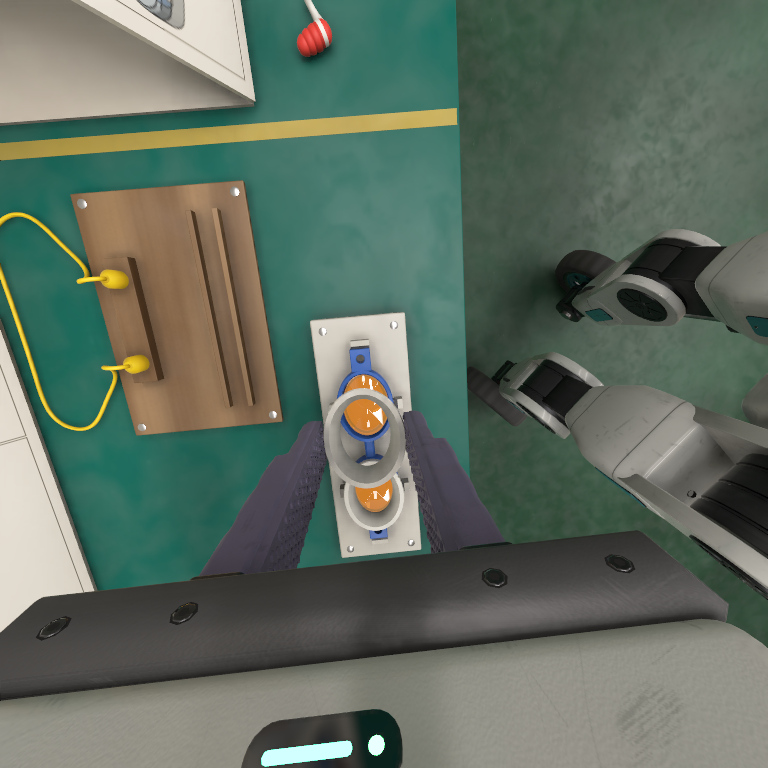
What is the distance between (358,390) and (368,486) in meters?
0.059

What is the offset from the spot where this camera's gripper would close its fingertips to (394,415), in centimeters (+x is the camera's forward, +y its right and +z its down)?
(-1.0, 1.7, -1.3)

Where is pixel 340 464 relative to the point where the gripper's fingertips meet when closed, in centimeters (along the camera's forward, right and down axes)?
(-0.2, -1.4, 1.7)

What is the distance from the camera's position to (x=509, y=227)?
3.167 feet

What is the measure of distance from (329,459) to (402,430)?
1.80 inches

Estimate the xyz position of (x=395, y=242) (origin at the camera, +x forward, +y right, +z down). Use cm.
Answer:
(25.8, 0.9, -10.6)

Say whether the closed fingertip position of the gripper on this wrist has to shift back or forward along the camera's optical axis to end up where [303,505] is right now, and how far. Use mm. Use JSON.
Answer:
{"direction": "back", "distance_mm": 67}

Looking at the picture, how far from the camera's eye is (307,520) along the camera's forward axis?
14.1cm

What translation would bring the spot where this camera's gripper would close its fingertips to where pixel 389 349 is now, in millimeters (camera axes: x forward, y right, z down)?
(59, 16, -57)

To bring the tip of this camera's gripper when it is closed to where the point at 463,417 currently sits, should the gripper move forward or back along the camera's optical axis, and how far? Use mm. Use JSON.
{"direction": "forward", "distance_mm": 87}

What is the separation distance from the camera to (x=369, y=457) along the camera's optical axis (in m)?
0.277

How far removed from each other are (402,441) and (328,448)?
0.043 meters

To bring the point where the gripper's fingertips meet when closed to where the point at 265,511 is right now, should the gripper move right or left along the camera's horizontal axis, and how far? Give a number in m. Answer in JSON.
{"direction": "left", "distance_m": 0.028}

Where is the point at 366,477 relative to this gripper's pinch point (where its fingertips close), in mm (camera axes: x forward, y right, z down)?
(1, 1, 26)

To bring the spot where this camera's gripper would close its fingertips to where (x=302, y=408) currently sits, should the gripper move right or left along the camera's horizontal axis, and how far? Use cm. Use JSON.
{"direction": "left", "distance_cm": 5.6}

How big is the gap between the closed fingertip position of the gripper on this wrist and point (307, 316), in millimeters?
115

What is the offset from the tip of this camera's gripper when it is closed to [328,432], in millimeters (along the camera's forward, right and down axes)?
(-9, -20, -3)

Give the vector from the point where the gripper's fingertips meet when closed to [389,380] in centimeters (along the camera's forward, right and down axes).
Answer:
(6.5, 1.6, -3.3)

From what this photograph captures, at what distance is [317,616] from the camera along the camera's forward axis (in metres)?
0.061

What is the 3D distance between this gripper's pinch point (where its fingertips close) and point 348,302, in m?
0.113
